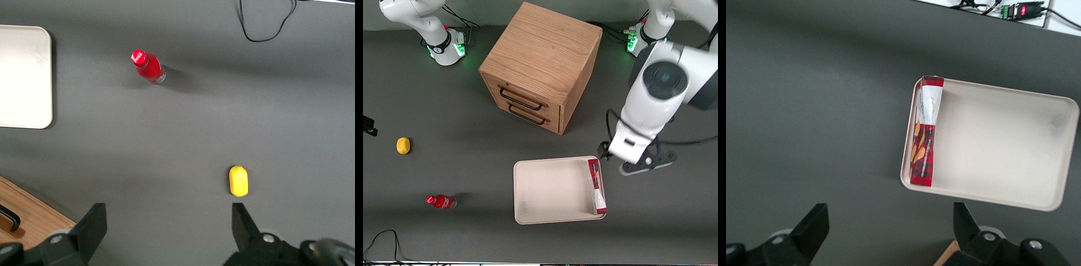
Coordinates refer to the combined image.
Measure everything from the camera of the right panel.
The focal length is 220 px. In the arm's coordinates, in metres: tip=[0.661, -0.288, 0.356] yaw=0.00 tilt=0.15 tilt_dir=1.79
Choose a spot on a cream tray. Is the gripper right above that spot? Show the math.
Cream tray: pixel (998, 149)
Spot straight below the gripper: (904, 155)
Error right in the picture ≈ 0.220 m
Error up in the picture ≈ 0.008 m
Picture right, in the arm's axes = (cos(yaw), sin(yaw)) = (cos(0.00), sin(0.00)) = (1.000, 0.000)
Picture up, in the arm's axes = (-sin(yaw), cos(yaw)) = (0.000, 1.000)
Move = error right × picture right + error up × picture up = 0.220 × (1.000, 0.000) + 0.008 × (0.000, 1.000) = (0.220, 0.008) m
Goal = tip + move = (0.661, -0.288) + (0.220, 0.008) = (0.881, -0.280) m
Length of the move = √(0.220² + 0.008²) = 0.220 m
Lined up (within 0.02 m)? 0.220 ≥ 0.02, so no
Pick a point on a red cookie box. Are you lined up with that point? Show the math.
Red cookie box: pixel (925, 138)
Spot straight below the gripper: (904, 155)
Error right in the picture ≈ 0.044 m
Error up in the picture ≈ 0.040 m
Picture right, in the arm's axes = (cos(yaw), sin(yaw)) = (cos(0.00), sin(0.00)) = (1.000, 0.000)
Picture up, in the arm's axes = (-sin(yaw), cos(yaw)) = (0.000, 1.000)
Move = error right × picture right + error up × picture up = 0.044 × (1.000, 0.000) + 0.040 × (0.000, 1.000) = (0.044, 0.040) m
Goal = tip + move = (0.661, -0.288) + (0.044, 0.040) = (0.705, -0.248) m
Length of the move = √(0.044² + 0.040²) = 0.059 m
Lined up (within 0.02 m)? 0.059 ≥ 0.02, so no
